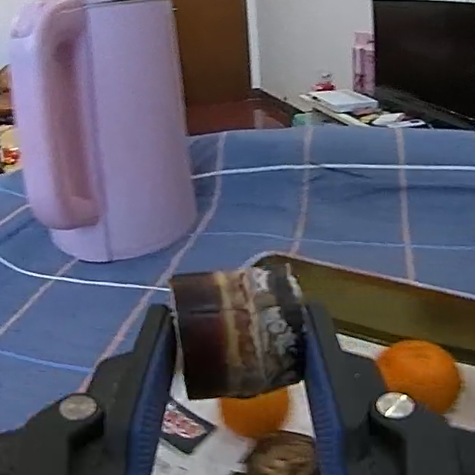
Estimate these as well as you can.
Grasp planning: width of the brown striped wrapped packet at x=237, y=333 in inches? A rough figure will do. 1 in
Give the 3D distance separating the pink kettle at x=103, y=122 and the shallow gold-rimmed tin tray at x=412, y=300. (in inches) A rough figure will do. 9 in
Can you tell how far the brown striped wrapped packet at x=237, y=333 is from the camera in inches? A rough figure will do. 4 in
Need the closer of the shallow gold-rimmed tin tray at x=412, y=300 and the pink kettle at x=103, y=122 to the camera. the shallow gold-rimmed tin tray
